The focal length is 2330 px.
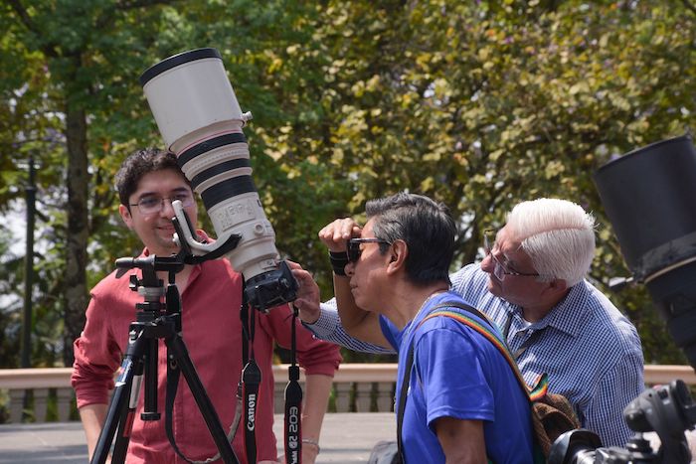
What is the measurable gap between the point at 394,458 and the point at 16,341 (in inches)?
1365

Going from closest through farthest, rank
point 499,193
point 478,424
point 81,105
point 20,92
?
point 478,424 < point 81,105 < point 499,193 < point 20,92

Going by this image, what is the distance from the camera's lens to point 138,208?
7389 mm

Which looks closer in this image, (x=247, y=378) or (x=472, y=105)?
(x=247, y=378)

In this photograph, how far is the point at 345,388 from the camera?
2258cm

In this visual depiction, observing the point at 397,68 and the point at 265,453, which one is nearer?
the point at 265,453

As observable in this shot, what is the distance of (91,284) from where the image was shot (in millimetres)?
32795

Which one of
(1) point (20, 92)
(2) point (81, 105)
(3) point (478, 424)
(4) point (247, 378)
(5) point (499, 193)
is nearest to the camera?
(3) point (478, 424)

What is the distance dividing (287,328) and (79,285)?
856 inches

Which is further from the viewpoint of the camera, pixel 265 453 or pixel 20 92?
pixel 20 92

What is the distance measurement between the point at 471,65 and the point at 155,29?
15.6ft

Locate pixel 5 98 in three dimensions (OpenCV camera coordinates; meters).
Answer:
(-4.23, -1.65, 28.77)

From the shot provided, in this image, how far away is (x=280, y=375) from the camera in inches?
841

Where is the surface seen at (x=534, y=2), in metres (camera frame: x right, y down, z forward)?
(2.38, -2.93, 29.71)

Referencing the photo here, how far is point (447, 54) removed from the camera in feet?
92.9

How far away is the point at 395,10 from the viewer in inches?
1206

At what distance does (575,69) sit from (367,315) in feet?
65.9

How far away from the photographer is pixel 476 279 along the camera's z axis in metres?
7.24

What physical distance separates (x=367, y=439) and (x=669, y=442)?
50.7 feet

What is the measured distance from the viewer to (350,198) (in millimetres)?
28831

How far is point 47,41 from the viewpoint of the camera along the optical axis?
77.1 ft

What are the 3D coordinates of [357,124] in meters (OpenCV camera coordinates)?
(0.11, -1.27, 27.60)

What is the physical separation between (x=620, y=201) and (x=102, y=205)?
111 feet
